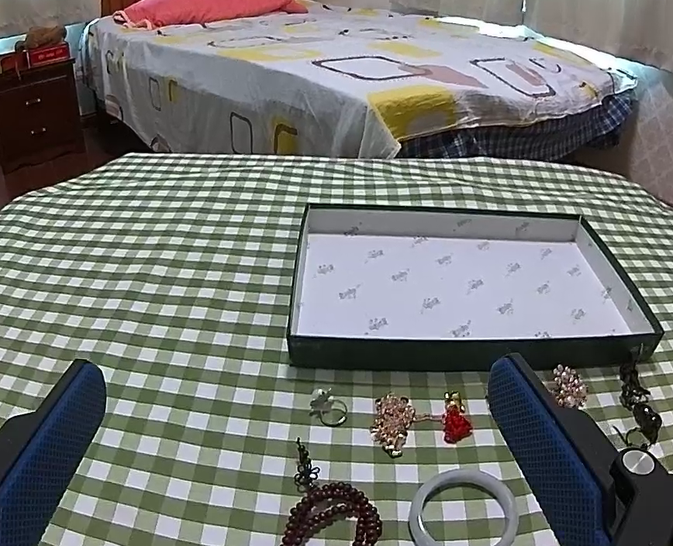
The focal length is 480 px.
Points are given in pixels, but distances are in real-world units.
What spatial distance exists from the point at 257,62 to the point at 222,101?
0.507 feet

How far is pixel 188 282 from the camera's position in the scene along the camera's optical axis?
0.451 m

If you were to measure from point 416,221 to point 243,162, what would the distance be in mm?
357

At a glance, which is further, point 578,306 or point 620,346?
point 578,306

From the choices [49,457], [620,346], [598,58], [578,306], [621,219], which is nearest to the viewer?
[49,457]

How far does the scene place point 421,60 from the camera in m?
1.132

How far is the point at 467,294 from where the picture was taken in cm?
45.1

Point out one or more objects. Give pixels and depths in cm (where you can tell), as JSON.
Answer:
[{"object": "bed", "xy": [331, 77], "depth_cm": 88.0}, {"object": "shallow dark-green tray", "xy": [463, 354], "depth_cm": 35.4}, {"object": "silver ring", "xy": [331, 413]}, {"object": "tablecloth", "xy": [153, 286], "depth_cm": 44.0}, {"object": "red charm", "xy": [457, 418], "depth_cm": 31.9}, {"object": "gold brooch", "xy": [393, 422], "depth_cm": 32.4}]

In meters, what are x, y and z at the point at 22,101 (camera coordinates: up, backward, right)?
(0.766, -1.724, -1.428)

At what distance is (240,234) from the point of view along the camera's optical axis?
526 mm

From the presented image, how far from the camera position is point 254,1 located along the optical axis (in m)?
2.112

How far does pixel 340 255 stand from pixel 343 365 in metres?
0.161

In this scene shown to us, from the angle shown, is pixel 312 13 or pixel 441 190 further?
pixel 312 13

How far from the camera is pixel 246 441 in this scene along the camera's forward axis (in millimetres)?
308

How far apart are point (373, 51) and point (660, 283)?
99.3 centimetres

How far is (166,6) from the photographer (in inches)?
75.35

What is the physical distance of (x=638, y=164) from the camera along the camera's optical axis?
1672 mm

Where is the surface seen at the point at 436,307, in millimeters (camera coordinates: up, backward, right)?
(-32, -434, 92)
